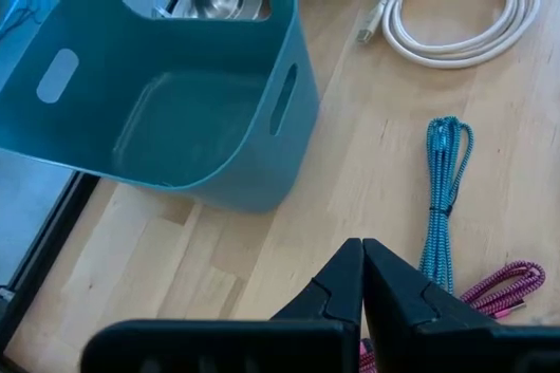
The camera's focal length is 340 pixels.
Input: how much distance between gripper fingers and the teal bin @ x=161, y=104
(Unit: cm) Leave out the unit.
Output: 40.4
